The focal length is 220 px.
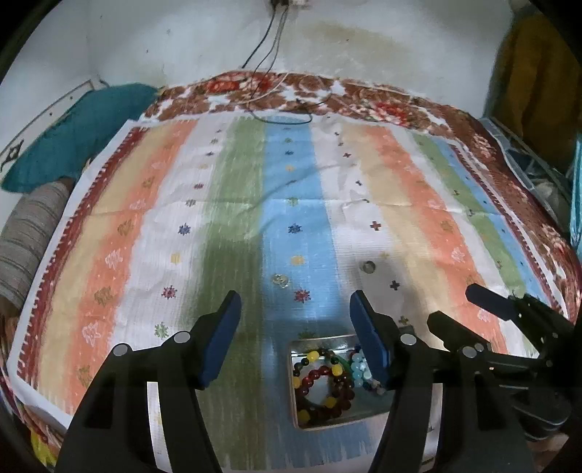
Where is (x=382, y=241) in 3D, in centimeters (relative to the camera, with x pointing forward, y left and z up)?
(36.1, -14.8, -0.3)

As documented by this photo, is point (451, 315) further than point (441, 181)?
No

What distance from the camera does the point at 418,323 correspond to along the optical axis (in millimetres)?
274

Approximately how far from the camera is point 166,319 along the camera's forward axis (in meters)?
0.24

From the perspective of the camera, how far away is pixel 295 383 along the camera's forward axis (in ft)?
0.68

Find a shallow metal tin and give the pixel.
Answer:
(297, 393)

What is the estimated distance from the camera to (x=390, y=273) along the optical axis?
1.066ft

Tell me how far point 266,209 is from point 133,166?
0.39 metres

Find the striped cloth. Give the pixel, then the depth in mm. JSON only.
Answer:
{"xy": [233, 204], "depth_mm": 386}

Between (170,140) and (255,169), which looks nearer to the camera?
(255,169)

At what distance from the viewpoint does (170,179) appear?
414 mm

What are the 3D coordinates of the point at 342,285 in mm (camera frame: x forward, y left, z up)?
(309, -68, -65)

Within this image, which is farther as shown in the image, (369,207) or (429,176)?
(429,176)

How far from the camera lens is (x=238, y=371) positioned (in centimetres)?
21.9

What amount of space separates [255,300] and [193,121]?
604mm

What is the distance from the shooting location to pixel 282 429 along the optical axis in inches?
7.06

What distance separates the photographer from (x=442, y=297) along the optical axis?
0.989 ft

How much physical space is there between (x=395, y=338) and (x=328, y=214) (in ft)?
1.05

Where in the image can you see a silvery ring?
[368, 267]

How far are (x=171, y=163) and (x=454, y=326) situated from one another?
570mm
